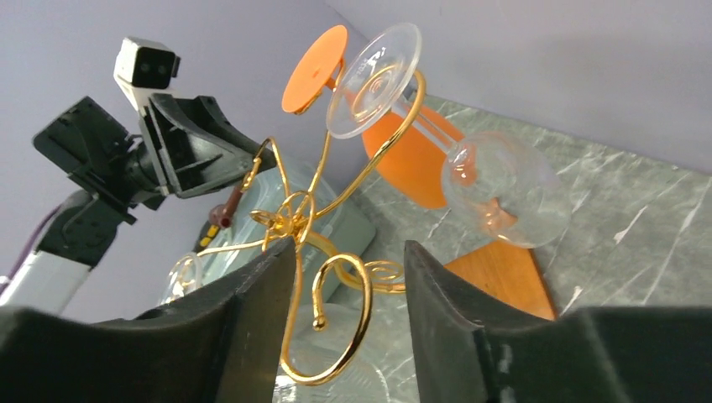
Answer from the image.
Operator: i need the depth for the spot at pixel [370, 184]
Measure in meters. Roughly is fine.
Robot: 0.75 meters
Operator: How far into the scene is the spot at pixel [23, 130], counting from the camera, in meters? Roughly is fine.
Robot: 0.55 meters
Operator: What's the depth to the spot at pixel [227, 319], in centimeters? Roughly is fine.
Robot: 7 centimeters
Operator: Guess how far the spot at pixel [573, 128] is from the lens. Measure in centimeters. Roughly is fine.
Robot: 46 centimeters
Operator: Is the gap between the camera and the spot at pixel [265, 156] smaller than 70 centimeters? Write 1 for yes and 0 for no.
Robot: 1
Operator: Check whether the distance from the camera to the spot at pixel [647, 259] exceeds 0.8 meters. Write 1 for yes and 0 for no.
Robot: 0
